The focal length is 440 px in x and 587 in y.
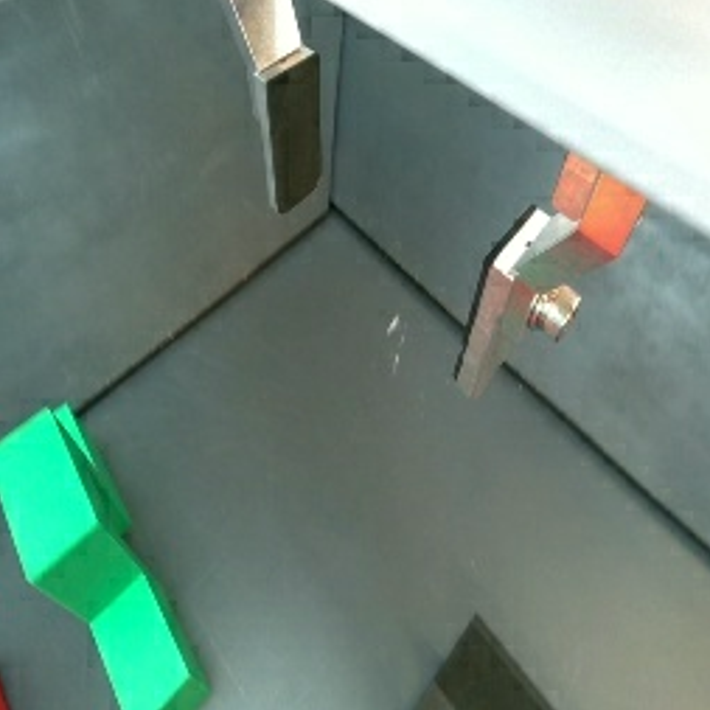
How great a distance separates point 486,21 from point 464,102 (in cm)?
29.8

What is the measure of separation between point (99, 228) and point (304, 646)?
0.269 metres

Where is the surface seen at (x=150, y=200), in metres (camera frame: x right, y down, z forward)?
(-0.163, -0.092, 0.346)

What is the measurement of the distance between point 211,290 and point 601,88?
1.150 feet

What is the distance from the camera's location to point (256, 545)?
0.289 metres

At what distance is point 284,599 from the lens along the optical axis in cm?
27.3

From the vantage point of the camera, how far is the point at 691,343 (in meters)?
0.273

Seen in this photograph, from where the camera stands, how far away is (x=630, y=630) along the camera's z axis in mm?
271

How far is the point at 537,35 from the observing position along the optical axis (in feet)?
0.215

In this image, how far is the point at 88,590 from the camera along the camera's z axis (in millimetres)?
208

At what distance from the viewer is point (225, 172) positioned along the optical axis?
1.239 ft

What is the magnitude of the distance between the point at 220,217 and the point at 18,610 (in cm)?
25.3

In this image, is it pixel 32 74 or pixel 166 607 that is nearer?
pixel 166 607

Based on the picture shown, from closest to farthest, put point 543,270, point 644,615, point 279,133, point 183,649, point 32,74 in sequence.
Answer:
point 543,270 → point 279,133 → point 183,649 → point 644,615 → point 32,74

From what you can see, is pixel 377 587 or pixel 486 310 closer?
pixel 486 310

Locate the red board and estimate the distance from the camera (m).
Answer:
(596,209), 0.094 m

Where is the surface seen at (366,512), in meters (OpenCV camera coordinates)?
(0.008, 0.081, 0.301)

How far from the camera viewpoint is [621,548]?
0.964 ft
